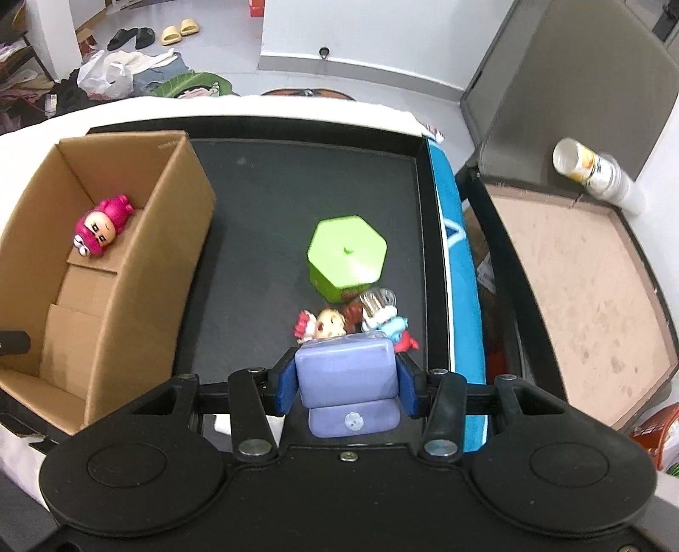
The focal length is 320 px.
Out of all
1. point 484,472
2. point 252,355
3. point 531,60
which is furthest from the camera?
point 531,60

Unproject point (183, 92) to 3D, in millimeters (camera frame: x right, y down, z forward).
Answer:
(-649, -744, 943)

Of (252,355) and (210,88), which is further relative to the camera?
(210,88)

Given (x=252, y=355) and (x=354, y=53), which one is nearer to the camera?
(x=252, y=355)

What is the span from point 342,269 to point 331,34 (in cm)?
122.8

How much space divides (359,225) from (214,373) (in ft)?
0.512

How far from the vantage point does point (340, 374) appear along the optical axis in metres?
0.116

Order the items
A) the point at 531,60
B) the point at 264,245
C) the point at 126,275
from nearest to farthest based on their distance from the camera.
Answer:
the point at 126,275
the point at 264,245
the point at 531,60

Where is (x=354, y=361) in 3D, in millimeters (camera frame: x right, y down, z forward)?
(2, 30, 117)

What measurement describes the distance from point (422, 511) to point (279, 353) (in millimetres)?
203

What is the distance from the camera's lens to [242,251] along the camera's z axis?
0.847 ft

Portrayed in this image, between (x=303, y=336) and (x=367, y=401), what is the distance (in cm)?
11.7

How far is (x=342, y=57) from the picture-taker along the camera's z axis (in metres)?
1.065

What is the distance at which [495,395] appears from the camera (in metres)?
0.083

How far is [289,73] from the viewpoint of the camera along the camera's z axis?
3.603 feet

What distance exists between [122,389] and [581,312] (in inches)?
18.39

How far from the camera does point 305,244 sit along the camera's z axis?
10.62 inches

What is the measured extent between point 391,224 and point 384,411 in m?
0.205

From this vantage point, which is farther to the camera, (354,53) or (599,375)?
(354,53)

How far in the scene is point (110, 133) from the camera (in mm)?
171

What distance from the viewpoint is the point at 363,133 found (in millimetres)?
305

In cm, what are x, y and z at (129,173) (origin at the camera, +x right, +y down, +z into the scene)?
(-18.5, -9.2, 20.6)

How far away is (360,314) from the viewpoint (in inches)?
9.03
